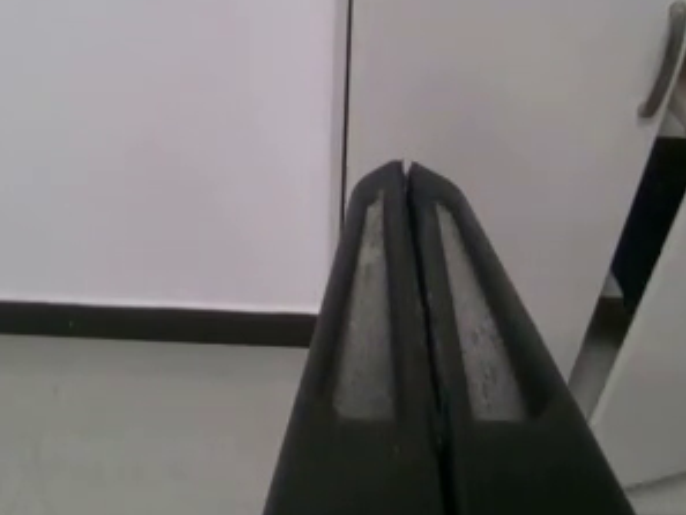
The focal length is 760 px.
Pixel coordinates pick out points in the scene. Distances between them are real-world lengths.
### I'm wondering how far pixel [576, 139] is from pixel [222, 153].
approx. 43.7 centimeters

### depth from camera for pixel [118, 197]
approx. 88.9 centimeters

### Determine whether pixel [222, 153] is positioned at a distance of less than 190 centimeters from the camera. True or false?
true

